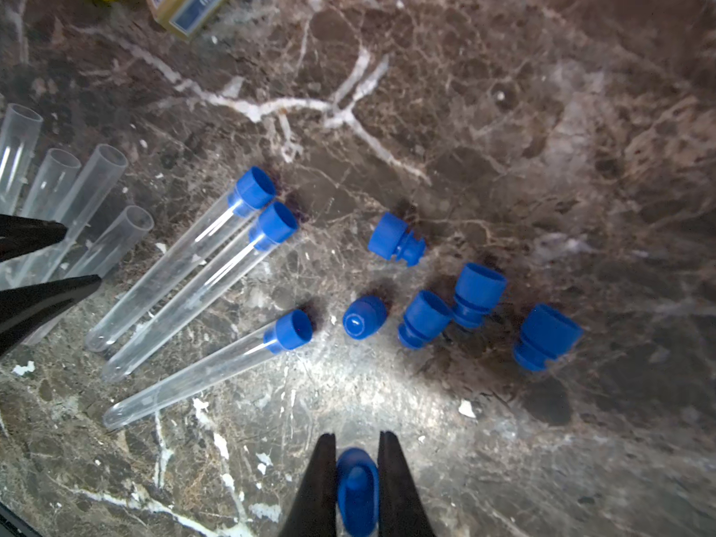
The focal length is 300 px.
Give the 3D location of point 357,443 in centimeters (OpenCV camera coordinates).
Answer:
(0.0, 7.8, 14.2)

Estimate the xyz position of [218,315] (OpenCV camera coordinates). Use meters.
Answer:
(-0.077, 0.024, 0.163)

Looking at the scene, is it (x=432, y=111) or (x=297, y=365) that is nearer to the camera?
(x=432, y=111)

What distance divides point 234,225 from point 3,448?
1.032 feet

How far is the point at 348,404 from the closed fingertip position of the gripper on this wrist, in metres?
0.05

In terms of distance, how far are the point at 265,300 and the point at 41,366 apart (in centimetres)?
21.3

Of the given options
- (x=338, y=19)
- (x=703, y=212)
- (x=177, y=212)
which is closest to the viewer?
(x=703, y=212)

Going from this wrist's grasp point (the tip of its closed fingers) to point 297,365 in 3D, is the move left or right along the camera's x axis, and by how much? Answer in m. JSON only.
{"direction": "left", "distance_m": 0.029}

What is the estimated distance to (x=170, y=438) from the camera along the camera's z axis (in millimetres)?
184

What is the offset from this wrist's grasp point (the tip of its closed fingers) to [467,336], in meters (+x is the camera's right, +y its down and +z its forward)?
(0.046, -0.027, 0.029)

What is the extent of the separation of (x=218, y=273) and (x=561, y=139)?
16.0 centimetres

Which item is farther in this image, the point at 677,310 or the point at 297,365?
the point at 297,365

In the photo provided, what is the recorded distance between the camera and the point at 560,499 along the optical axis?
0.12 m

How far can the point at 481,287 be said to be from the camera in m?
0.11

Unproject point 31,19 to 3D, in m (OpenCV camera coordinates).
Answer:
(-0.206, -0.146, 0.189)

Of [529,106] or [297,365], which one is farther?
[297,365]

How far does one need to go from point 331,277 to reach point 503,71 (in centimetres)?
10.0

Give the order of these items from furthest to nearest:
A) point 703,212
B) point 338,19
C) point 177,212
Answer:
1. point 177,212
2. point 338,19
3. point 703,212

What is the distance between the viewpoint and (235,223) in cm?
15.1

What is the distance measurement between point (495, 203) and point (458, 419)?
8.4 cm

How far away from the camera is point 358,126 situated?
130 millimetres

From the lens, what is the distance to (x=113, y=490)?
8.18 inches

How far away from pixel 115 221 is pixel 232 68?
0.11 m

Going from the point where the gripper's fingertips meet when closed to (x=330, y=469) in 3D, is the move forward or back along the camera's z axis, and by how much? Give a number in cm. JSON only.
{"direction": "back", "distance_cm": 1.8}

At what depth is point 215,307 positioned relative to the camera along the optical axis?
0.16 meters

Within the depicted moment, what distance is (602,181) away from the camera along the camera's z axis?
105 mm

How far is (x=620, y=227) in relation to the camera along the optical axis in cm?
10.4
